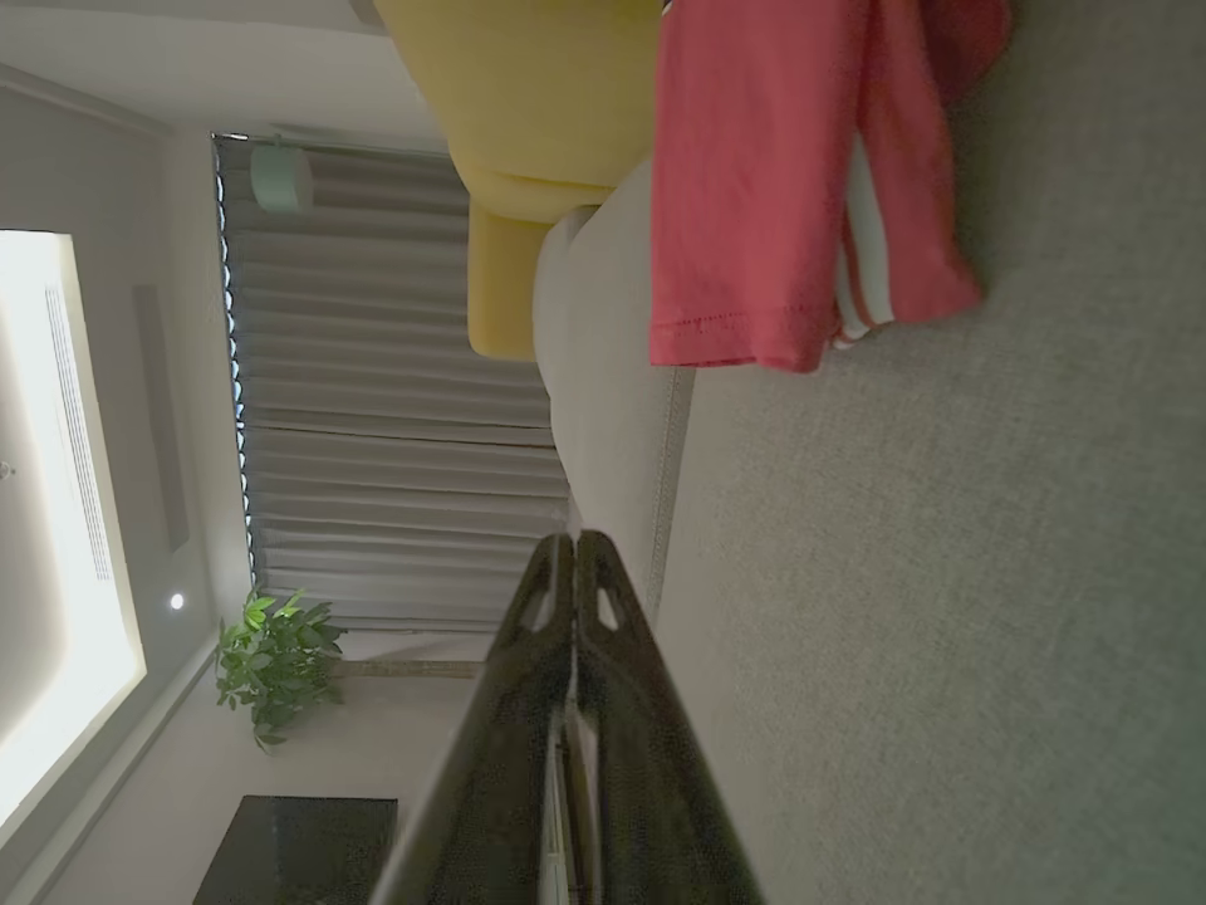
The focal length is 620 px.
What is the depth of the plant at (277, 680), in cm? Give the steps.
Physical size ~ 73.5 cm
Edges: (274, 745), (282, 607)
Size in pixels = sqrt((282 - 274)**2 + (745 - 607)**2) = 138 px
Distance from the camera = focal length * physical size / size in pixels = 620 * 73.5 / 138 = 330.2 cm
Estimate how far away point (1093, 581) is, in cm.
11.7
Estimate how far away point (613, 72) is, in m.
0.58
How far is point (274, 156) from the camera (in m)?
2.76
